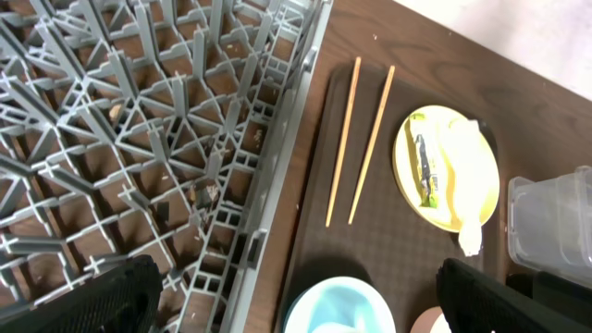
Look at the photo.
### right shift needed to reach the yellow plate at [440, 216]?
yes

### Report the distance the yellow plate lies ahead of the fingertips along the gripper's heading. Reply in plain English.
The yellow plate is 273mm ahead.

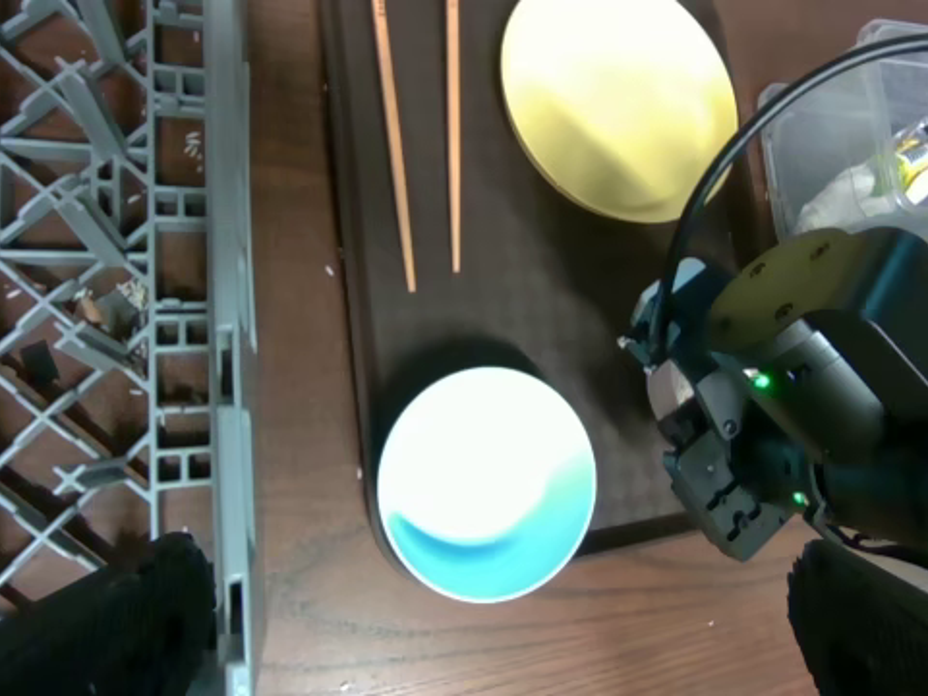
### right shift needed to reach the yellow plate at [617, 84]?
yes

### Report the distance the yellow plate lies ahead of the fingertips along the gripper's heading. Reply in plain English.
The yellow plate is 411mm ahead.

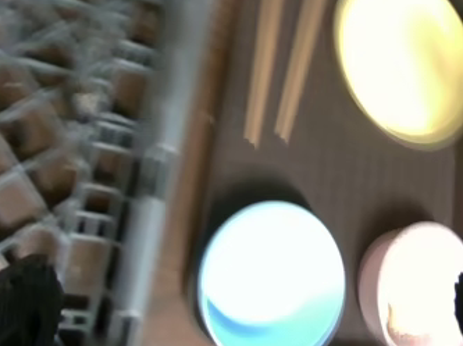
### right shift needed to reach the blue bowl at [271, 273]?
yes

### Report the distance the yellow plate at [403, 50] lies ahead of the fingertips along the gripper's heading. Reply in plain English.
The yellow plate is 406mm ahead.

